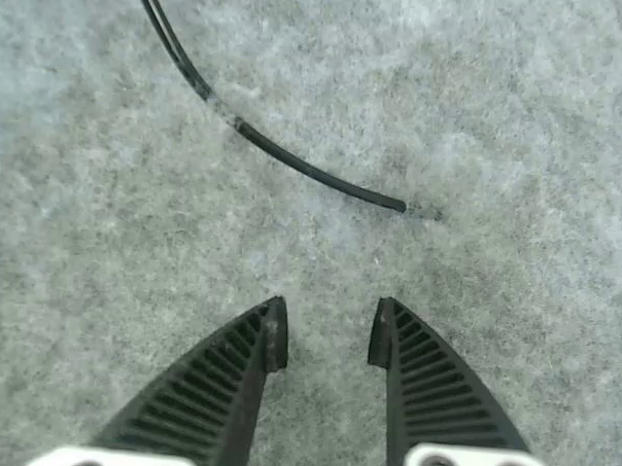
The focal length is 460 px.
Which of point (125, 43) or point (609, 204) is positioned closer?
point (125, 43)

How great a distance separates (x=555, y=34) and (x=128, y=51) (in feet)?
0.455

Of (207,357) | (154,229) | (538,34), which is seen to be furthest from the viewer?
(538,34)

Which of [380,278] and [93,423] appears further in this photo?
[380,278]

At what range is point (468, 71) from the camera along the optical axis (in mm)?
149

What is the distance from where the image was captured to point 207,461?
7.5cm

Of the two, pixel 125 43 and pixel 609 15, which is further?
pixel 609 15

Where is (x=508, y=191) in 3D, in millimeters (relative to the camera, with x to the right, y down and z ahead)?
(65, -14, 151)

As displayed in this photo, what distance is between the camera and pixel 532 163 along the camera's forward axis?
0.506ft

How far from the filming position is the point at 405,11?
0.471 ft

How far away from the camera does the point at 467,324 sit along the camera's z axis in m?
0.145

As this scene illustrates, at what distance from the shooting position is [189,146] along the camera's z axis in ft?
0.408

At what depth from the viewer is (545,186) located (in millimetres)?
155

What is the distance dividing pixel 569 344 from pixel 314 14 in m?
0.134

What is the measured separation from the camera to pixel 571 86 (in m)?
0.160

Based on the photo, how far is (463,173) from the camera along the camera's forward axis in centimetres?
14.7

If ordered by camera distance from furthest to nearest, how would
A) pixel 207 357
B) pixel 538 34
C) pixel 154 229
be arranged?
pixel 538 34, pixel 154 229, pixel 207 357

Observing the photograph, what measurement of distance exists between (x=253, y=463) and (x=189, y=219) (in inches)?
2.64

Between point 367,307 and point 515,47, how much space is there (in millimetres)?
100

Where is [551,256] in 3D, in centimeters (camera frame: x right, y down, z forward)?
(8.1, 0.8, 15.4)

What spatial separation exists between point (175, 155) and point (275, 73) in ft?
0.120

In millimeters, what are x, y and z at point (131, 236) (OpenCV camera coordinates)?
(-45, 1, 119)
